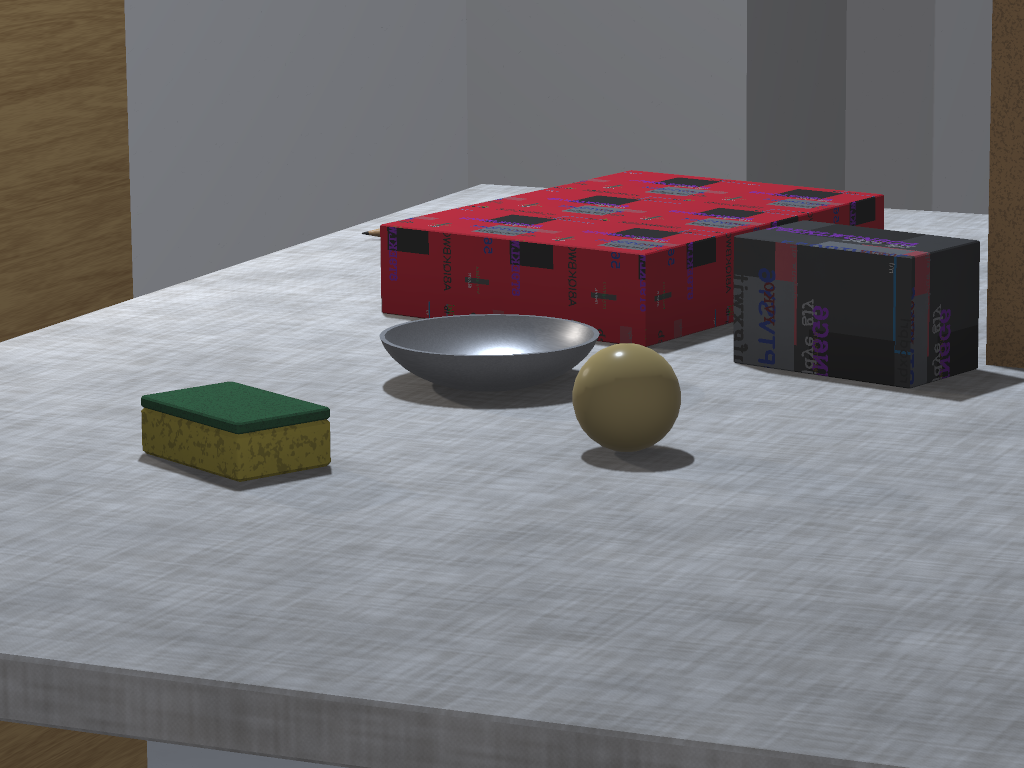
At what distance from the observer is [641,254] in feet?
7.135

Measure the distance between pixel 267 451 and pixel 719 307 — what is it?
47.2cm

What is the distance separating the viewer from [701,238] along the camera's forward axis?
2.226m

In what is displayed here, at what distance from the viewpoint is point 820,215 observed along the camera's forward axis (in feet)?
7.645

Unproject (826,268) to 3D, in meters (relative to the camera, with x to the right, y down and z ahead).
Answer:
(0.180, -0.066, 2.083)

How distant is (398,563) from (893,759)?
36.2 cm

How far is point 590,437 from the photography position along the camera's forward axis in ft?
6.244

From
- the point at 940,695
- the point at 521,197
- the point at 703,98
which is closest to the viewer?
the point at 940,695

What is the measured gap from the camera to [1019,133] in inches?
82.25

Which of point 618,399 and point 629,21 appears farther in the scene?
point 629,21

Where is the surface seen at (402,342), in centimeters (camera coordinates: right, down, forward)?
(-6.3, -2.4, 210.8)

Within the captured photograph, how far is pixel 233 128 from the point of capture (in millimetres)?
5555

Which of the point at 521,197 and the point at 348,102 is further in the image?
the point at 348,102

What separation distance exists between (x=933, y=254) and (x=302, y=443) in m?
0.409

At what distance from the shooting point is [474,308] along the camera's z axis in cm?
225.6

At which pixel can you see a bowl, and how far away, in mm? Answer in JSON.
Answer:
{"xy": [489, 336], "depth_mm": 2139}

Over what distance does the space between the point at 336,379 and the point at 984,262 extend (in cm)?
56.2

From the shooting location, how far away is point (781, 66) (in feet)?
16.675
